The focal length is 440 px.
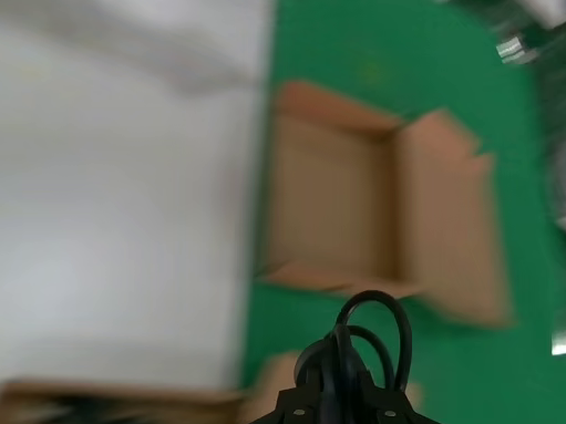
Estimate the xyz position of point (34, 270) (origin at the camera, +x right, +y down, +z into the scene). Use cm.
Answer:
(-21.8, 5.2, 39.0)

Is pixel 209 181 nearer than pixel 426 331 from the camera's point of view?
Yes

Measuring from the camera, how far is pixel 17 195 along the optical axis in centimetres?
40.7

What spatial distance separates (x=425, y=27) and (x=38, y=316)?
0.787 meters

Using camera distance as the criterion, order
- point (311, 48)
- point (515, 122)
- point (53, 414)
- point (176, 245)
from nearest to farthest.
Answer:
point (53, 414) → point (176, 245) → point (311, 48) → point (515, 122)

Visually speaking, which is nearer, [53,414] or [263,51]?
[53,414]

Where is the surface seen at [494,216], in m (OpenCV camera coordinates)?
(0.355, 0.007, 0.707)

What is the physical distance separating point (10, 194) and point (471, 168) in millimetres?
637

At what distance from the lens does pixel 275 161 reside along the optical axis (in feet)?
1.646

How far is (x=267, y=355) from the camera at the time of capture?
449mm

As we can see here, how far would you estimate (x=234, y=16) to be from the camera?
0.611 meters

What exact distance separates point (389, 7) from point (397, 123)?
1.012ft

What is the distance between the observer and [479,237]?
66.0cm

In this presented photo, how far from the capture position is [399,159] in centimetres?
59.6

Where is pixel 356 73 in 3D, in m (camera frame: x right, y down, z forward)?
(0.114, -0.216, 0.677)

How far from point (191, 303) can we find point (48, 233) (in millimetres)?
146

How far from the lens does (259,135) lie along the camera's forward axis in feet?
1.810

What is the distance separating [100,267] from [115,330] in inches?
2.39

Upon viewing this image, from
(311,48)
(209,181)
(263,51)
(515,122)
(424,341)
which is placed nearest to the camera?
(209,181)

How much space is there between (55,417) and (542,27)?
360.9cm

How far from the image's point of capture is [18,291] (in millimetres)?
379

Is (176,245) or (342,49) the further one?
(342,49)

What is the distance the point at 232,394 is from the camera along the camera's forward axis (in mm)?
368
